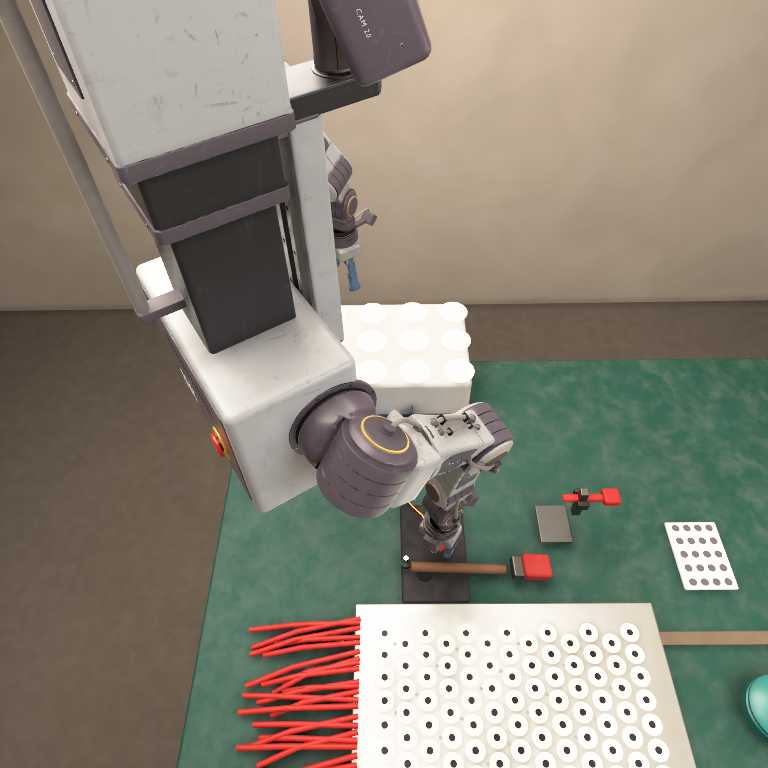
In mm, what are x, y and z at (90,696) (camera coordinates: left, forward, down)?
(880, 1831, 937)

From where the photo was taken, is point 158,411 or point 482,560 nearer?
point 482,560

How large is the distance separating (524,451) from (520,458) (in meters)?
0.023

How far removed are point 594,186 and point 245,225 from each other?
2107 mm

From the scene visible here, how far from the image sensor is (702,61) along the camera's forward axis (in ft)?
6.575

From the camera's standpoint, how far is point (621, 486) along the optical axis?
1409 mm

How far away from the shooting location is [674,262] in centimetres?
265.9

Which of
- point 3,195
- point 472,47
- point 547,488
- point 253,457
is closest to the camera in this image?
point 253,457

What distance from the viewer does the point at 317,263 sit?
70.5cm

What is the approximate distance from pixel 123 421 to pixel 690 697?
7.040 feet

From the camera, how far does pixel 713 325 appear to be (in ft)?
8.985

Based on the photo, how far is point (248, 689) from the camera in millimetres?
1154

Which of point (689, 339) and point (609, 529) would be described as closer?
point (609, 529)

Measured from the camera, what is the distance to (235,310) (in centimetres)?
65.2

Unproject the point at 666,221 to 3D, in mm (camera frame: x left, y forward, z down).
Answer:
(-1153, 2493, -663)

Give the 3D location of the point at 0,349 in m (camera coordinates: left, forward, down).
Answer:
(1.717, 2.734, -0.154)

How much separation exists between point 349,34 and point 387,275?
2242 millimetres

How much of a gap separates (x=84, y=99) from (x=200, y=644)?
1054 millimetres

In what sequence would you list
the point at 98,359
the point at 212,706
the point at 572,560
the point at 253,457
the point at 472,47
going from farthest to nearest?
the point at 98,359, the point at 472,47, the point at 572,560, the point at 212,706, the point at 253,457

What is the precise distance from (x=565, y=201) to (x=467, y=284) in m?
0.554

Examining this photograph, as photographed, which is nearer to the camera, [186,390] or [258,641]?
[258,641]

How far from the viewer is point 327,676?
3.824ft

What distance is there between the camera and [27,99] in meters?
2.105
